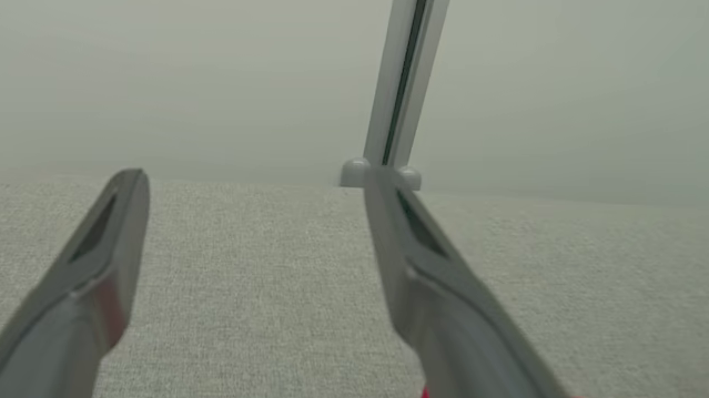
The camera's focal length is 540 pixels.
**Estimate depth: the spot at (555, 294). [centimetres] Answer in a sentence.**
From the viewpoint of this photo, the spot at (555, 294) is 35.0 centimetres away.

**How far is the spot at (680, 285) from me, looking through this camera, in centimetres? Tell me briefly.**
The spot at (680, 285) is at a depth of 38.7 centimetres.

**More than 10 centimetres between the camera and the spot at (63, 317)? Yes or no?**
no

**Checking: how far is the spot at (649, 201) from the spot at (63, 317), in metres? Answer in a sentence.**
The actual distance between the spot at (649, 201) and the spot at (63, 317) is close to 0.924 metres.

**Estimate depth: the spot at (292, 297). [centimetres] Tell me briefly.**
The spot at (292, 297) sits 30.4 centimetres from the camera.

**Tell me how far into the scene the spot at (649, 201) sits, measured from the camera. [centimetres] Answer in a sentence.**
The range from the camera to the spot at (649, 201) is 86.4 centimetres.

